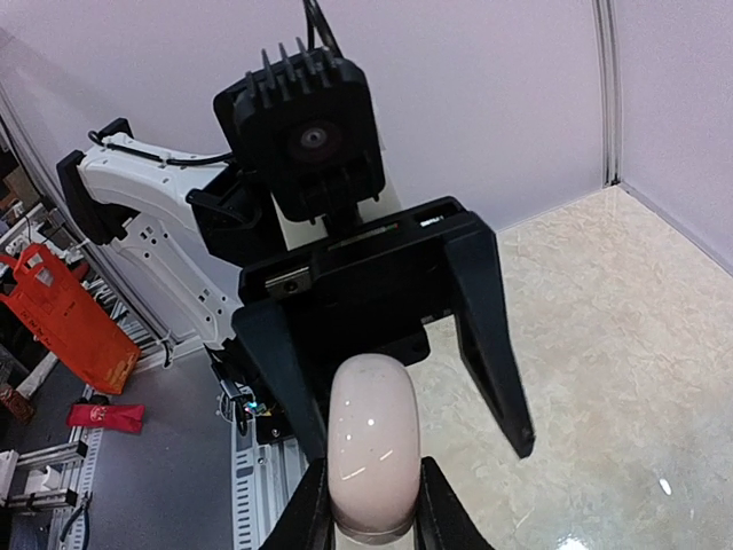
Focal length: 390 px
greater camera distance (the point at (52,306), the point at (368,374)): point at (52,306)
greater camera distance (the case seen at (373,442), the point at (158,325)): point at (158,325)
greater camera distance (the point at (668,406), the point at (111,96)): point at (111,96)
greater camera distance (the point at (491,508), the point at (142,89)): point at (142,89)
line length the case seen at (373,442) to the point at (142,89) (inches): 24.1
